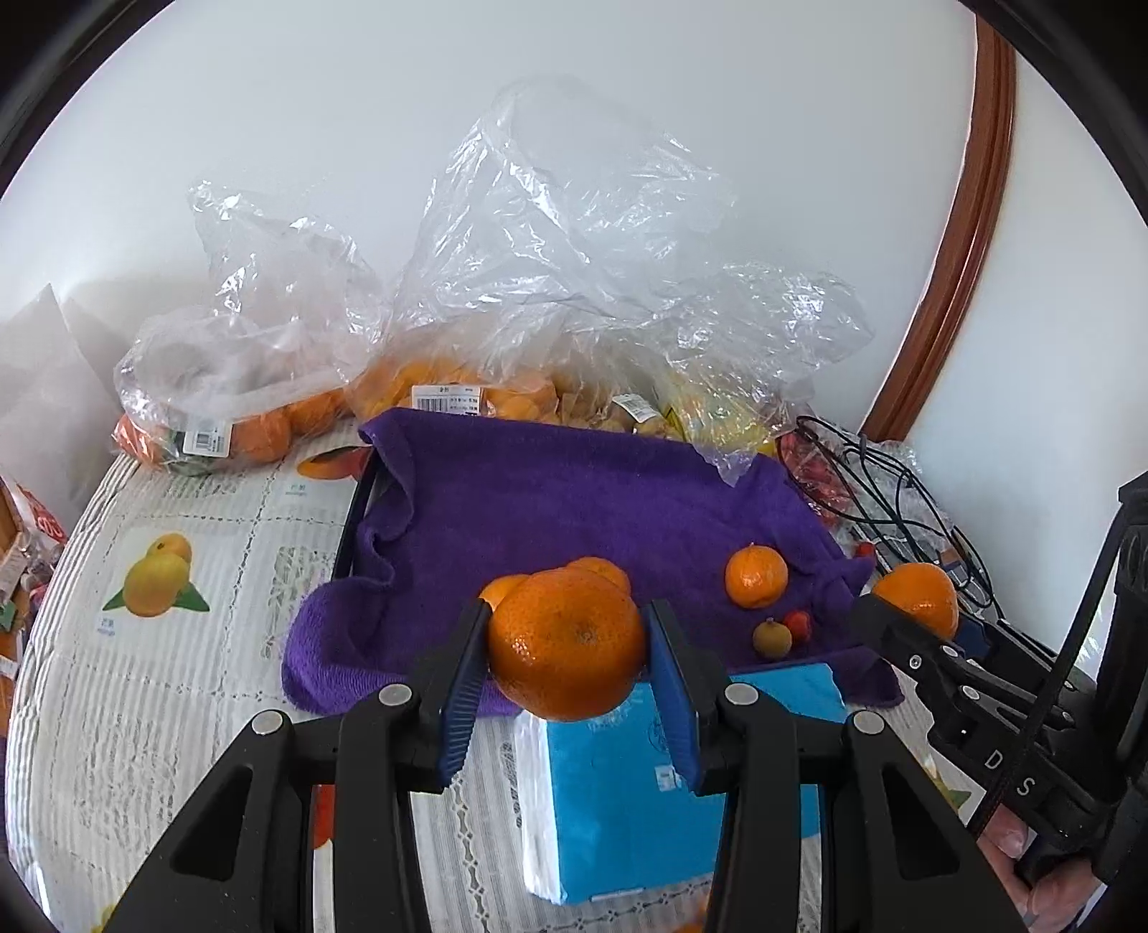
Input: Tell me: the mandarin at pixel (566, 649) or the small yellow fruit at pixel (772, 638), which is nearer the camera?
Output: the mandarin
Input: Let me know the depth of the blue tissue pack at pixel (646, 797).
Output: 5.0 inches
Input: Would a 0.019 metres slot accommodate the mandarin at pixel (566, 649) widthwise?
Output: no
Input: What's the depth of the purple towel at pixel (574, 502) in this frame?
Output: 12.6 inches
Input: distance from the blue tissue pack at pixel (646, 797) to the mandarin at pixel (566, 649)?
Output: 3.2 inches
